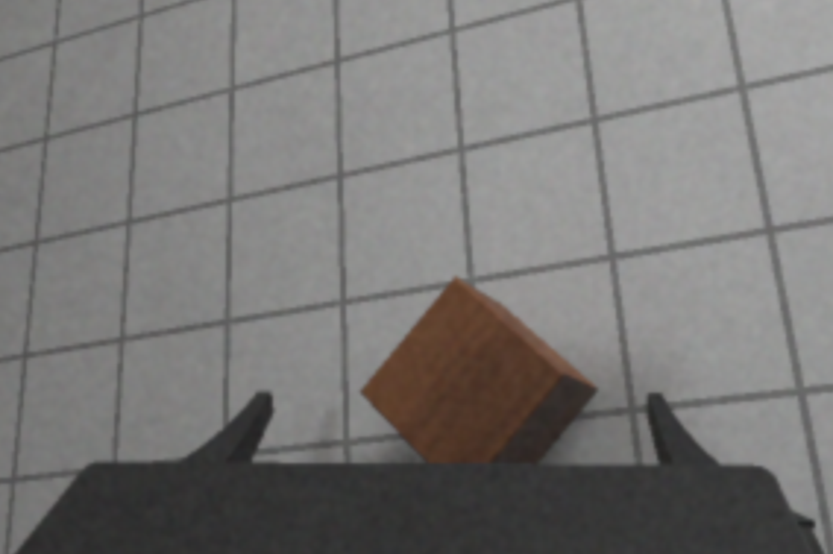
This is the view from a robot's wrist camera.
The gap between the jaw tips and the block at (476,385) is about 12 mm.
